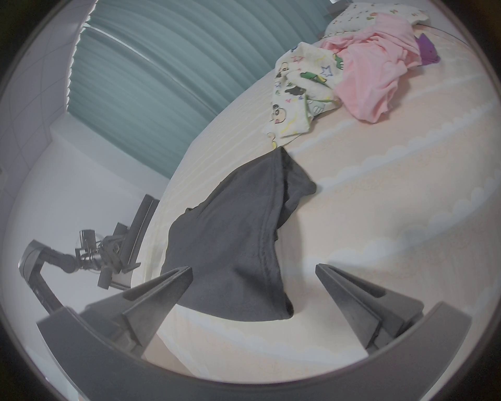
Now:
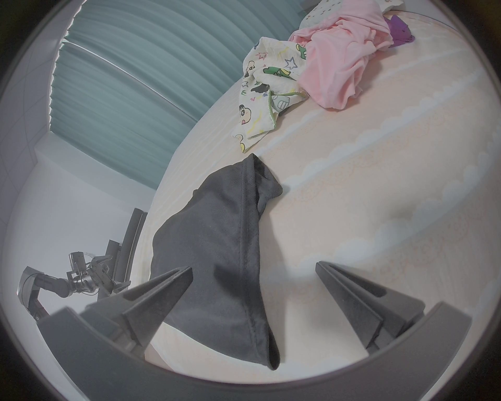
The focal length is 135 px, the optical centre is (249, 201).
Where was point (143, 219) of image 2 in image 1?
[153, 205]
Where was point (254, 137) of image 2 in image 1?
[287, 137]
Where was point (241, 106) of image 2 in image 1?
[275, 106]
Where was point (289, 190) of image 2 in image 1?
[322, 190]
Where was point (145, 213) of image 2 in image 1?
[156, 200]
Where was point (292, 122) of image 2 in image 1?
[326, 128]
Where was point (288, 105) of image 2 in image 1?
[322, 111]
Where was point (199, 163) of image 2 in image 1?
[222, 156]
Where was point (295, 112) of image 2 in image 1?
[328, 118]
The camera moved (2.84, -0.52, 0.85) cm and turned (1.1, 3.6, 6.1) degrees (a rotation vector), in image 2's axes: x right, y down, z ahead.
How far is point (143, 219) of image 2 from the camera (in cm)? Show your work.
In image 1: (153, 205)
Lens distortion: too large to triangulate
Depth by eye ~ 187.4 cm
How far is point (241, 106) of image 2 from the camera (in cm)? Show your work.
In image 1: (275, 106)
Lens distortion: too large to triangulate
Depth by eye ~ 19.9 cm
